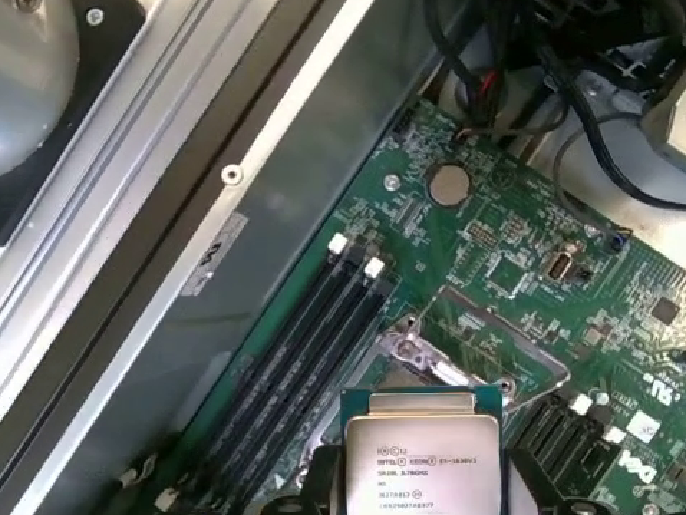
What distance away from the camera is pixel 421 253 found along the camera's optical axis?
281 millimetres

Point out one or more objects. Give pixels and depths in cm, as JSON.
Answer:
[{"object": "cpu", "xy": [421, 481], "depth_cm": 13.2}, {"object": "green motherboard", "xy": [569, 283], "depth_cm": 27.2}]

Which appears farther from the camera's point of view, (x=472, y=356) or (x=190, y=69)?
(x=190, y=69)

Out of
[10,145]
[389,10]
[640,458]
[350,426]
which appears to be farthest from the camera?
[10,145]

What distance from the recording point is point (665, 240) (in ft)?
0.922

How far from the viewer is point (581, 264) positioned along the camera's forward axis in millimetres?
263

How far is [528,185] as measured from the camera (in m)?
0.278

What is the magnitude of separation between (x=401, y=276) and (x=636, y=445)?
0.143 metres

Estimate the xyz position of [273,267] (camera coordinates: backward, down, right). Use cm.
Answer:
(-26.2, 0.5, -3.2)

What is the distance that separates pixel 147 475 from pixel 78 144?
187 millimetres

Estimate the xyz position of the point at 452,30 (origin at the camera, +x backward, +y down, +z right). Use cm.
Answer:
(-28.4, -11.3, 5.5)

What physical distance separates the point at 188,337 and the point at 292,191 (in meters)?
0.065

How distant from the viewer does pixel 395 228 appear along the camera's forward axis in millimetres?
284

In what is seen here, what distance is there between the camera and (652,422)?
10.32 inches

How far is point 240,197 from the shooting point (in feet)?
0.445

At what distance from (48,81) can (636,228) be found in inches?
12.46

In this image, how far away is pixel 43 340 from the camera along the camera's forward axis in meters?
0.327

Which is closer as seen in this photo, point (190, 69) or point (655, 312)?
point (655, 312)
